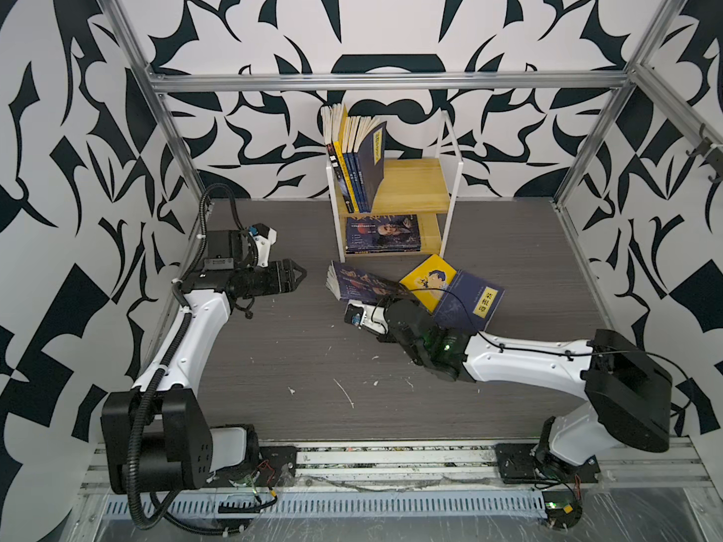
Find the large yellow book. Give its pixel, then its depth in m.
(340, 143), 0.789 m
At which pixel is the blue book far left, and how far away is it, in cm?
(357, 137), 82.0 cm
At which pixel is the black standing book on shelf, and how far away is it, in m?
(329, 131), 0.792 m
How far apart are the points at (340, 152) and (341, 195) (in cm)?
11.8
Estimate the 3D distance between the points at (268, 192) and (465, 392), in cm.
86.4
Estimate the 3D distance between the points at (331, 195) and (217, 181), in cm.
54.4
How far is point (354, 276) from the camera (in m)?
0.90
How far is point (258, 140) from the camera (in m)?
1.12
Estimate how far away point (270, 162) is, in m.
1.16
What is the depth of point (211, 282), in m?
0.59
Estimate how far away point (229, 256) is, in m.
0.67
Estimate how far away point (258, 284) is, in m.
0.73
